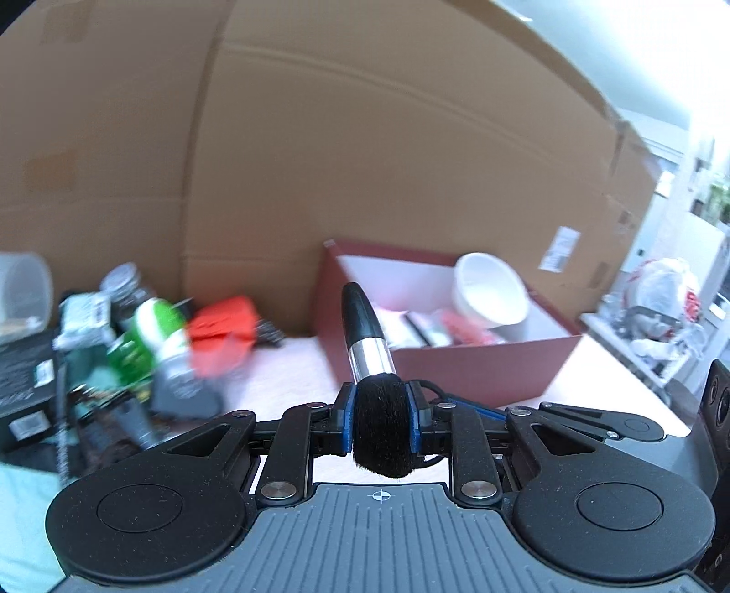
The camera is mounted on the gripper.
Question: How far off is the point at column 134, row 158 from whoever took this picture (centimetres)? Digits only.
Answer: 24.8

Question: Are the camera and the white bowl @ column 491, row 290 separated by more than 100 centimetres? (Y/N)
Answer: N.

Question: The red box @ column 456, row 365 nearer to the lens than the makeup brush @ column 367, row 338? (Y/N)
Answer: N.

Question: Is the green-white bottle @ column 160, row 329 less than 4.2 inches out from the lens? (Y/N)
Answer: N.

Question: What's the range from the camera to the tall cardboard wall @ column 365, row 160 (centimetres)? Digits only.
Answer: 34.9

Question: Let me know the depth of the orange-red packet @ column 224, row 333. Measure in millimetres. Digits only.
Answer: 312

